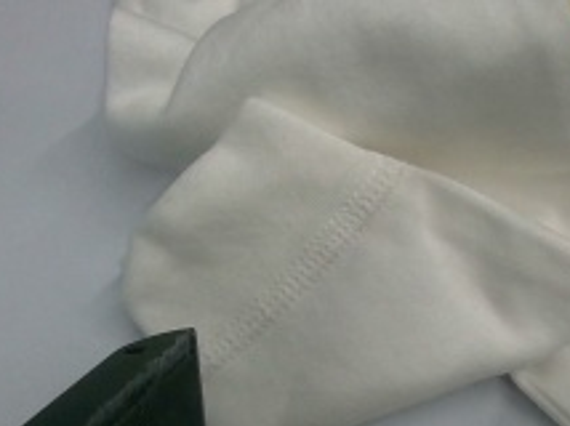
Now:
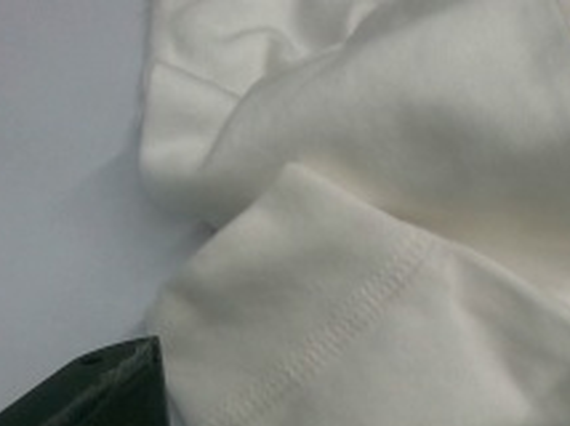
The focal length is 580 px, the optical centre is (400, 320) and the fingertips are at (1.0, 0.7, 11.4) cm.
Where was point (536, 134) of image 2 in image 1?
[497, 47]
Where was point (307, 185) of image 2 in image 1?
[269, 118]
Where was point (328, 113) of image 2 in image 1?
[286, 44]
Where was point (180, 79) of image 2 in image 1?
[140, 24]
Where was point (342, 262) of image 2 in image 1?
[309, 194]
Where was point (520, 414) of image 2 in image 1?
[500, 338]
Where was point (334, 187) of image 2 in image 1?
[296, 120]
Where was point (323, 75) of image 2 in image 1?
[279, 6]
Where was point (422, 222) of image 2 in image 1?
[389, 151]
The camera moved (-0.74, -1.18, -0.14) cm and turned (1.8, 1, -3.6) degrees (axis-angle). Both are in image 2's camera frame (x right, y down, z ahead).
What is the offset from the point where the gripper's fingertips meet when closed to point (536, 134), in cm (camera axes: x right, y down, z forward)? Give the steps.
In image 1: (497, 47)
Lens distortion: small
With the camera's turn undone = (497, 47) rotated by (-1.8, -1, 3.6) degrees = (501, 76)
Shift in y = 76 - 134 = -58 px
Pixels from centre = 76 - 320 = -244 px
Depth = (focal length * move down - pixels from centre * move ahead) / shift = (580 * (-1.18) - (-244) * (-0.14)) / (-58) = (-684.4 - 34.16) / (-58) = -718.56 / (-58) = 12.4 cm
Right of the camera = (x - centre x) * depth / focal length = (536 - 400) * 12.4 / 580 = 2.9 cm
Down from the camera = (y - centre y) * depth / focal length = (134 - 320) * 12.4 / 580 = -4.0 cm
From the fingertips = (right, down, depth) - fingertips = (2.9, -4.0, 12.4) - (1.0, 0.7, 11.4) = (1.9, -4.7, 1.0) cm
Between the fingers? no
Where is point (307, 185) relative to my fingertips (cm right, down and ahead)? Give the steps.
In image 1: (269, 118)
Lens distortion: small
With the camera's turn undone = (269, 118) rotated by (-1.8, -1, 3.6) degrees = (272, 129)
Shift in y = 129 - 185 = -56 px
Pixels from centre = 129 - 320 = -191 px
Depth = (focal length * move down - pixels from centre * move ahead) / shift = (580 * (-1.18) - (-191) * (-0.14)) / (-56) = (-684.4 - 26.74) / (-56) = -711.14 / (-56) = 12.7 cm
Right of the camera = (x - centre x) * depth / focal length = (307 - 400) * 12.7 / 580 = -2.0 cm
Down from the camera = (y - centre y) * depth / focal length = (185 - 320) * 12.7 / 580 = -3.0 cm
From the fingertips = (right, down, depth) - fingertips = (-2.0, -3.0, 12.7) - (1.0, 0.7, 11.4) = (-3.0, -3.7, 1.3) cm
Between the fingers? no
